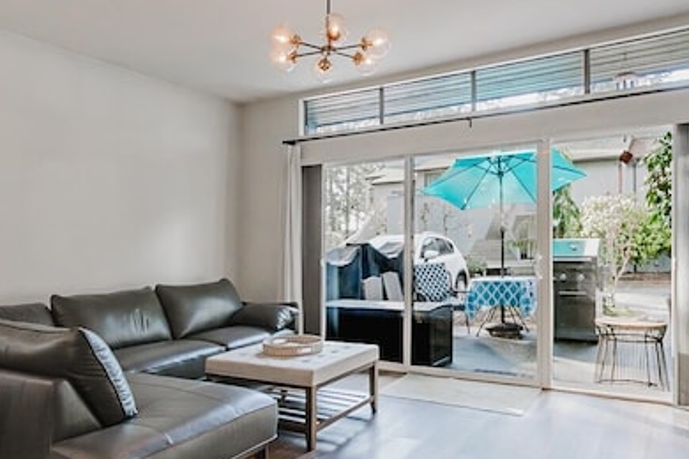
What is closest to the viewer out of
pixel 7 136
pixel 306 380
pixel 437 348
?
pixel 306 380

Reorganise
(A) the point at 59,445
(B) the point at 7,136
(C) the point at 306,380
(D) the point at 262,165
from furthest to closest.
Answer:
(D) the point at 262,165, (B) the point at 7,136, (C) the point at 306,380, (A) the point at 59,445

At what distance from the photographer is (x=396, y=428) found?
11.6 feet

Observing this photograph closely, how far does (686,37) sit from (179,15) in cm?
370

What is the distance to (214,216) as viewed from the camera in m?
5.90

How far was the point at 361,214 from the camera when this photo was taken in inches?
222

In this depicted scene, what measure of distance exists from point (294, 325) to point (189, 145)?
6.96 ft

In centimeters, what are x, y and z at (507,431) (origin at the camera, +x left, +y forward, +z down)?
(-104, 344, 129)

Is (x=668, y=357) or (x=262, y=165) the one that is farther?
(x=262, y=165)

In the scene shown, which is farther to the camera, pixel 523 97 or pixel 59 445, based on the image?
pixel 523 97

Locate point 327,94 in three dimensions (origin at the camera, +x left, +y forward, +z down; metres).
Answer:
(0.17, 5.83, -1.39)

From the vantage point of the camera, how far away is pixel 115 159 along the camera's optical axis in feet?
15.9

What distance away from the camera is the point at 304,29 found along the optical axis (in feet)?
13.6

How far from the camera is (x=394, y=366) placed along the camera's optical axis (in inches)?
206

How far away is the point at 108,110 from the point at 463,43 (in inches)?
120

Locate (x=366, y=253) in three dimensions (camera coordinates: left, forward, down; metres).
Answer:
(-0.22, 5.60, 0.25)

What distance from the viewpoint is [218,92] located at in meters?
5.83

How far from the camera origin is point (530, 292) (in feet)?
15.3

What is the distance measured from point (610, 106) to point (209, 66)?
3.36 m

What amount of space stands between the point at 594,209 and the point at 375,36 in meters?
2.80

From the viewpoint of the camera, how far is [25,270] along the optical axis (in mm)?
4136

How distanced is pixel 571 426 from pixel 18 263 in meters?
4.08

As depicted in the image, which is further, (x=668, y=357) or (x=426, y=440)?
(x=668, y=357)
